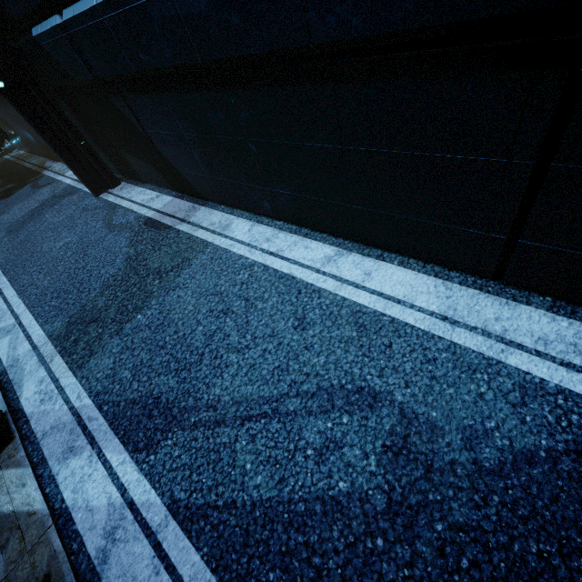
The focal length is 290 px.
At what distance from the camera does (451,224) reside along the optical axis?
2.96m

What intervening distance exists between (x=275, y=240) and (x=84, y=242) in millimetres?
4689

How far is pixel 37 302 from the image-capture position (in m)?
5.45

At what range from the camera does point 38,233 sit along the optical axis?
7422mm

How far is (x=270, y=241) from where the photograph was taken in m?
4.68

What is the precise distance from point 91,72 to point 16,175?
10.2m

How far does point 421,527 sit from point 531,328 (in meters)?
2.03

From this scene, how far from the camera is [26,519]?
297 centimetres

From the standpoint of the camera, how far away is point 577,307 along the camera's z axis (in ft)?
9.16

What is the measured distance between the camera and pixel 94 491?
2.98 meters

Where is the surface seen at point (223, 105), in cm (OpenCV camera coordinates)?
(-86, -235, 369)

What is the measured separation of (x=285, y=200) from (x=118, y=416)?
358cm

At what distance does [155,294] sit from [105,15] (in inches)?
139

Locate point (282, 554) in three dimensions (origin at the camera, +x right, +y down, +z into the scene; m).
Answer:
(-0.07, 2.06, 2.28)

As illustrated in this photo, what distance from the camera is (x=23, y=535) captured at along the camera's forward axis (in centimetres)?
290

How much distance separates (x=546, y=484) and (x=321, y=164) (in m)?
3.51

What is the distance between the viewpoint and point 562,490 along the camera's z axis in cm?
207

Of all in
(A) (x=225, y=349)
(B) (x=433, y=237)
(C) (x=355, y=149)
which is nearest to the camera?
(C) (x=355, y=149)

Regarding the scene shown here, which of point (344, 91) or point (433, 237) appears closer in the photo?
point (344, 91)

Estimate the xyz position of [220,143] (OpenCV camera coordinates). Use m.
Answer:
(-1.04, -2.18, 4.30)

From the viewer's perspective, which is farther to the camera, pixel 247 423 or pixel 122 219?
pixel 122 219

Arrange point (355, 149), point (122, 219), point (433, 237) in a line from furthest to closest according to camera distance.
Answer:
point (122, 219) → point (433, 237) → point (355, 149)

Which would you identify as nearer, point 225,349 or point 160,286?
point 225,349
